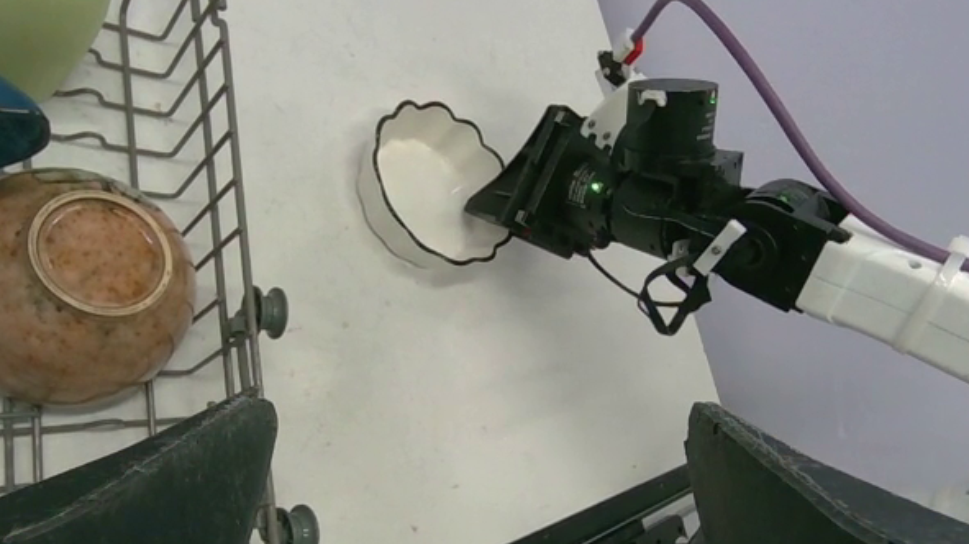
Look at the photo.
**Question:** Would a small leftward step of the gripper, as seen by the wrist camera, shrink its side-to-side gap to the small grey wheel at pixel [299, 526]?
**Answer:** Yes.

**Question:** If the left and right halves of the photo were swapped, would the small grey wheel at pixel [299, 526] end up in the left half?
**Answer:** No.

